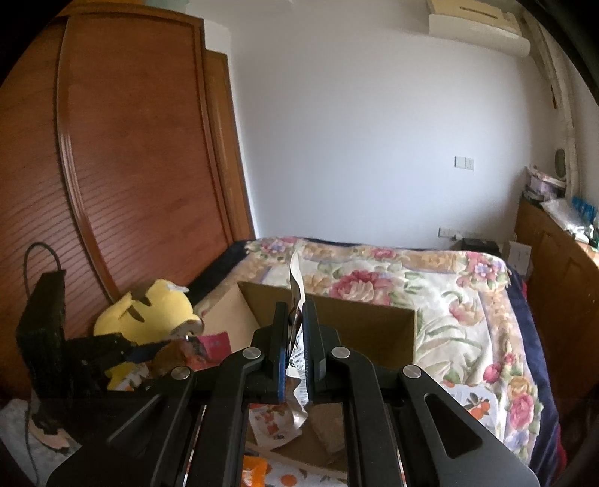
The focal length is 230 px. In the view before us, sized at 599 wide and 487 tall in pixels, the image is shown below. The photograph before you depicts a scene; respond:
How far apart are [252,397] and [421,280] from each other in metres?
1.029

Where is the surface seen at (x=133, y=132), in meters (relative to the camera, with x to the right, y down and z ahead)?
(-0.591, -0.425, 0.616)

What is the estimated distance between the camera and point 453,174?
4.592ft

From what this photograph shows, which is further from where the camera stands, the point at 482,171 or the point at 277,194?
the point at 277,194

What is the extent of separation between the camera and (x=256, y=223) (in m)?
2.400

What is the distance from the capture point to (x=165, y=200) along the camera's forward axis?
82.5 cm

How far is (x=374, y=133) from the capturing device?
1528 millimetres

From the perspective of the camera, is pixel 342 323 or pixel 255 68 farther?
pixel 255 68

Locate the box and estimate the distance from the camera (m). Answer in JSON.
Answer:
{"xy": [374, 326], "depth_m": 0.326}

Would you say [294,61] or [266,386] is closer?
[266,386]

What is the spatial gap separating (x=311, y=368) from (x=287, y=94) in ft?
6.708

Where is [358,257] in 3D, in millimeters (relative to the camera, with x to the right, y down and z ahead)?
(330, 45, 1141)

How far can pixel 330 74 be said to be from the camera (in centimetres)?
140.9

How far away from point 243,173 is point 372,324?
2.042 meters

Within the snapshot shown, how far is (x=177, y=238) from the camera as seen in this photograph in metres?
0.901

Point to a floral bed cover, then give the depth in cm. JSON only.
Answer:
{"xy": [467, 299], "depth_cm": 73.9}

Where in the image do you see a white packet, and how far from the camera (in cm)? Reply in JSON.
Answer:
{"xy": [275, 427], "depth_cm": 24.8}

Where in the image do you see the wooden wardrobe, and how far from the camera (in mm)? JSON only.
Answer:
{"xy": [131, 149], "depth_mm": 629}

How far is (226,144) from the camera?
71.01 inches

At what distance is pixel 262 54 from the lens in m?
1.489

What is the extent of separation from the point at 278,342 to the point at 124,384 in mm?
474
